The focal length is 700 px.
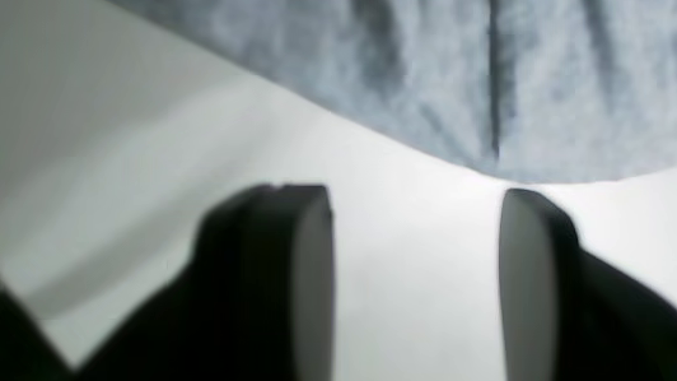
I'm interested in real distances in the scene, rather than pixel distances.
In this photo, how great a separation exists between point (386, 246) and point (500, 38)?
8.9cm

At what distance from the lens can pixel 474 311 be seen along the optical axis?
0.304 m

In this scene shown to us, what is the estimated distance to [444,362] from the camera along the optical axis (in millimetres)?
305

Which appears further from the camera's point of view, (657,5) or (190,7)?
(657,5)

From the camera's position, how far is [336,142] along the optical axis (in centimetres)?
24.4

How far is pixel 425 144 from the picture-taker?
26.2cm

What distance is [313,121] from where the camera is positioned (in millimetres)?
239

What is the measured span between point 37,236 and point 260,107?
2.94 inches

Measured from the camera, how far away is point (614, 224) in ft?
1.106

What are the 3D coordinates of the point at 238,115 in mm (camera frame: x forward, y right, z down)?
(225, -30, -22)

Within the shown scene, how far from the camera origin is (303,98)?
0.234 metres

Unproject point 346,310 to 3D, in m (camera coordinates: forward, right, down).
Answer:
(0.267, 0.004, 0.046)

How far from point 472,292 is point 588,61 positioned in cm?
10.8

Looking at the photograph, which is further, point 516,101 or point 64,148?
point 516,101

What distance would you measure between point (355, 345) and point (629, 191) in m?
0.161

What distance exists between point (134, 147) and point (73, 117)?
18 millimetres

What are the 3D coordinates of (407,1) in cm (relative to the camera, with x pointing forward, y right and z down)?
(24.4, 2.4, -6.2)

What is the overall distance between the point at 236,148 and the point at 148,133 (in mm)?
27

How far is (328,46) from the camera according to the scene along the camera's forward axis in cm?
23.4

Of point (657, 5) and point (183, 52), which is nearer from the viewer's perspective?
point (183, 52)

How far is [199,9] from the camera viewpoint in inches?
8.31
